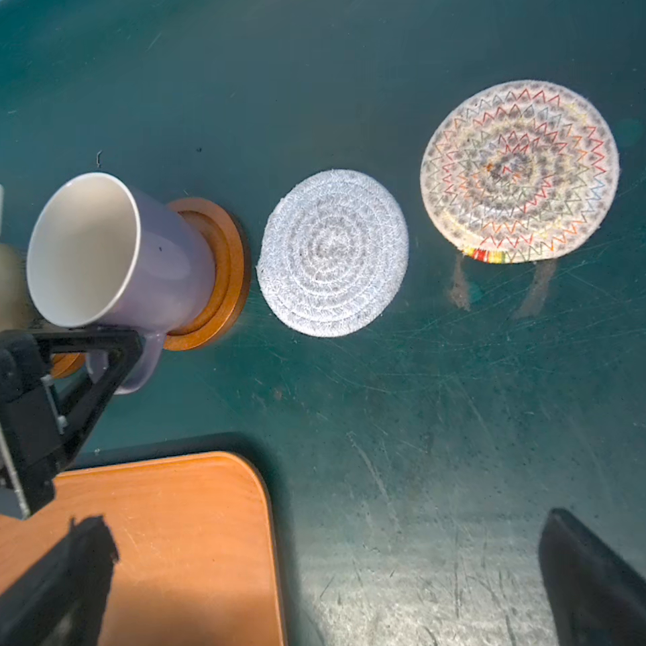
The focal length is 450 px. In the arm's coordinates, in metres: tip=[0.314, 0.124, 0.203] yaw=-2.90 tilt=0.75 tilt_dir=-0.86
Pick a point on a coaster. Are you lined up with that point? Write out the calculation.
Coaster: at (520, 172)
Going straight down, the gripper lands at: (434, 430)
Offset right in the image ~ 0.057 m
Offset up in the image ~ 0.140 m
Image right, in the arm's axes = (cos(yaw), sin(yaw)) = (cos(-2.90), sin(-2.90)) = (-0.971, -0.239)
Image up, in the arm's axes = (-sin(yaw), cos(yaw)) = (0.239, -0.971)
Move = offset right * image right + offset up * image up = 0.057 * (-0.971, -0.239) + 0.140 * (0.239, -0.971) = (-0.022, -0.150) m
Target = tip + move = (0.314, 0.124) + (-0.022, -0.150) = (0.292, -0.026) m
Length of the move = sqrt((-0.022)**2 + (-0.150)**2) = 0.152 m
Lined up (within 0.02 m)? 0.152 >= 0.02, so no
